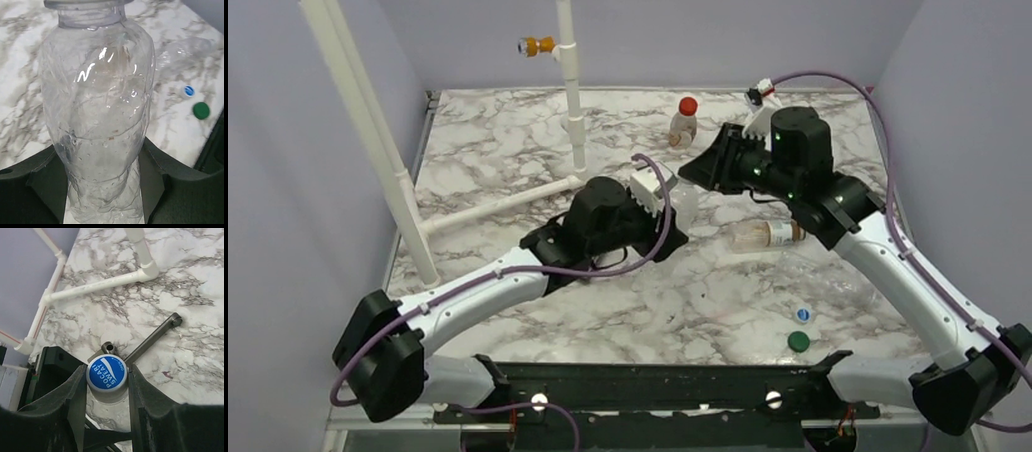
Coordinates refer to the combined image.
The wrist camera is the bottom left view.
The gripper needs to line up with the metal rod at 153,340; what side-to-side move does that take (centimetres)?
Right: 8.6 centimetres.
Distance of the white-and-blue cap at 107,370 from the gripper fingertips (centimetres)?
1.4 centimetres.
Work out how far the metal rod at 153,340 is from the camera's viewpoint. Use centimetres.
44.9 centimetres.
